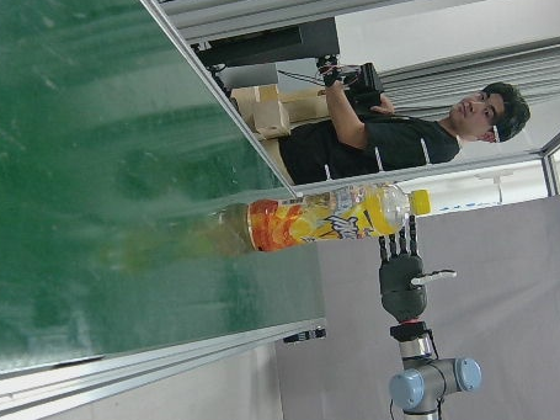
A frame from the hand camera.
The distance between the lens and the bottle at 332,218 is 688 mm.
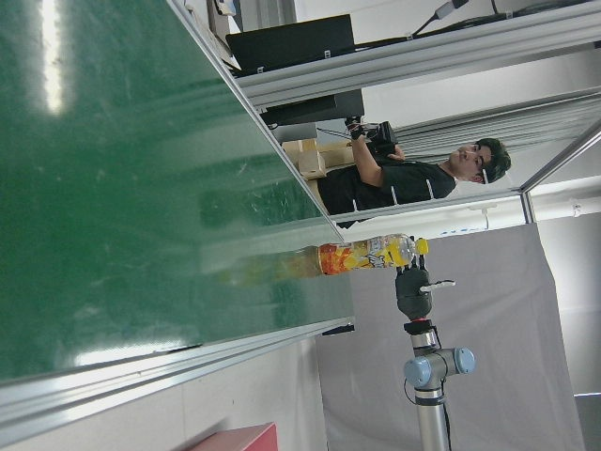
The distance between the lens and the person at 404,179 is 1917 mm.
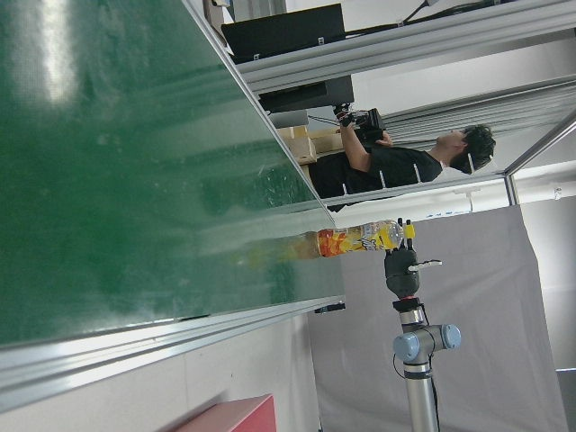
The distance between the lens and the spot at 258,228 is 445 mm.
